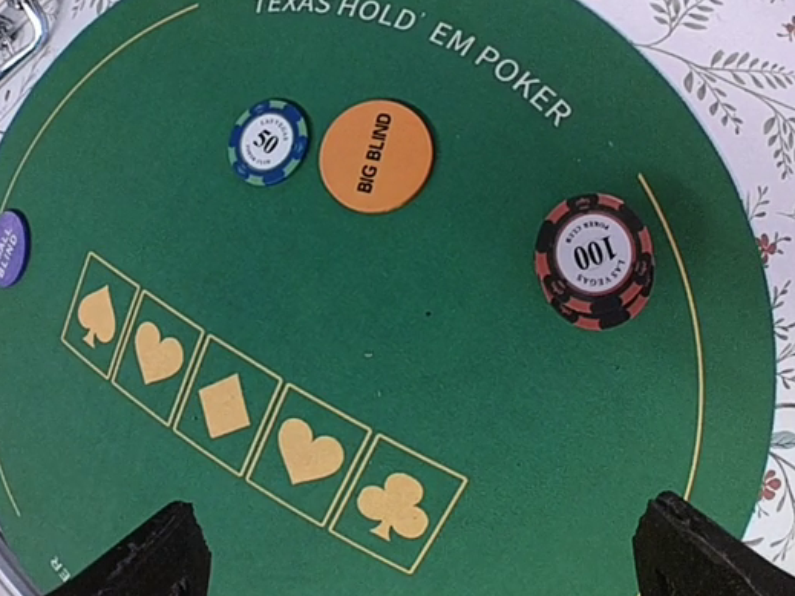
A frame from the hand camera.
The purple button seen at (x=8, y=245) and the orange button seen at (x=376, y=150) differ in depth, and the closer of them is the orange button.
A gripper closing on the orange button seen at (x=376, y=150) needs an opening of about 0.048 m.
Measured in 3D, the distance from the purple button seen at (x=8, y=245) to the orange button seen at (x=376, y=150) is 0.240 m.
